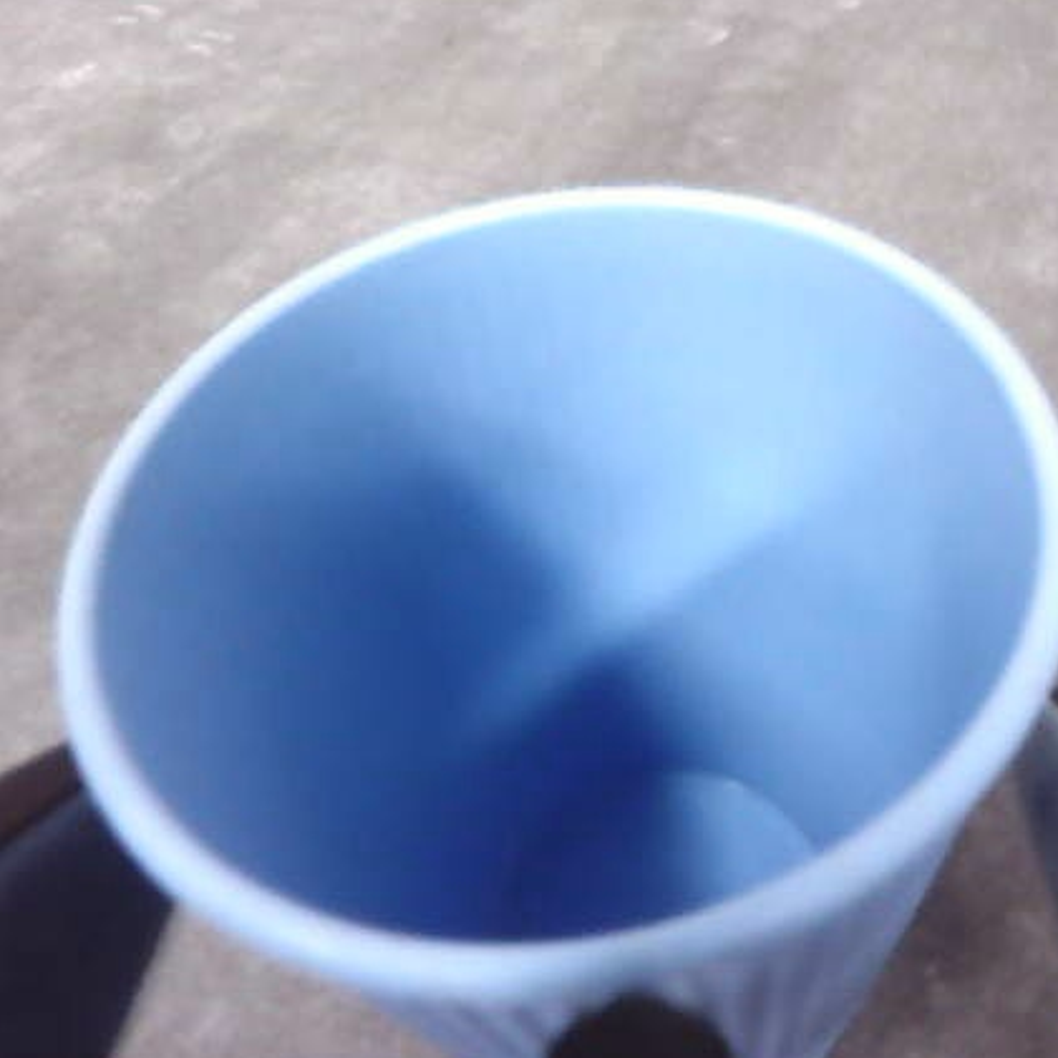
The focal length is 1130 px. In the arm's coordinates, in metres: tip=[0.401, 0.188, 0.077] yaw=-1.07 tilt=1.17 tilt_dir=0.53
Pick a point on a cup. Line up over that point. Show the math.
Cup: pixel (570, 600)
Where the gripper would land: (640, 899)
Gap right in the picture ~ -0.008 m
Gap up in the picture ~ 0.021 m
Picture right, in the arm's axes = (cos(yaw), sin(yaw)) = (cos(-1.07), sin(-1.07)) = (0.480, -0.877)
Picture up, in the arm's axes = (-sin(yaw), cos(yaw)) = (0.877, 0.480)
Move = gap right * picture right + gap up * picture up = -0.008 * (0.480, -0.877) + 0.021 * (0.877, 0.480) = (0.015, 0.017) m
Goal = tip + move = (0.401, 0.188) + (0.015, 0.017) = (0.416, 0.205) m
Distance to move = sqrt(0.015**2 + 0.017**2) = 0.023 m
Lined up to begin with (within 0.02 m)? 0.023 >= 0.02, so no
